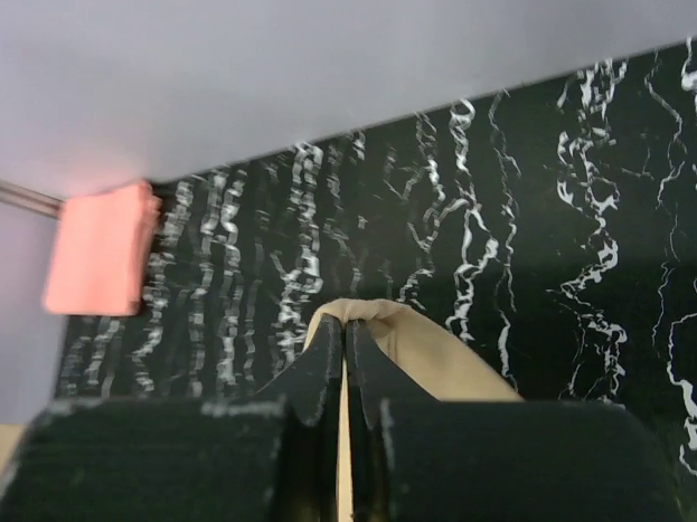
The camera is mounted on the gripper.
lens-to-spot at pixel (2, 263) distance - 75cm
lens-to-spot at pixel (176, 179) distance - 73cm
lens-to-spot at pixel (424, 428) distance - 3cm
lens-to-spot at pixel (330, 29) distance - 42cm
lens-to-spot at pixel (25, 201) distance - 78cm
